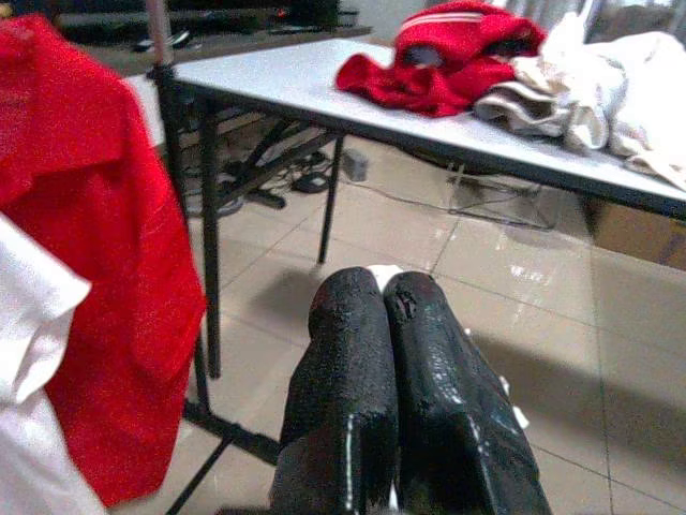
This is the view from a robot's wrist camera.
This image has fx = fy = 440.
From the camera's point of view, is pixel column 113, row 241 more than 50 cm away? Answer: No
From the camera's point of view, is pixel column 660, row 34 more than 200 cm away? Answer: No
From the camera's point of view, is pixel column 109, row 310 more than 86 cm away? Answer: No
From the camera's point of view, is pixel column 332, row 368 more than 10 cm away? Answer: No
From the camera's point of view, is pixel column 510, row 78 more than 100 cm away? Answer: No
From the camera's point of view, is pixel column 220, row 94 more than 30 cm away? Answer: Yes
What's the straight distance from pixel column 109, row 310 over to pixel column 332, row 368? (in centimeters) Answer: 43.4
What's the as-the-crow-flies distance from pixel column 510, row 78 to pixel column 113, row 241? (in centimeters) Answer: 52.6
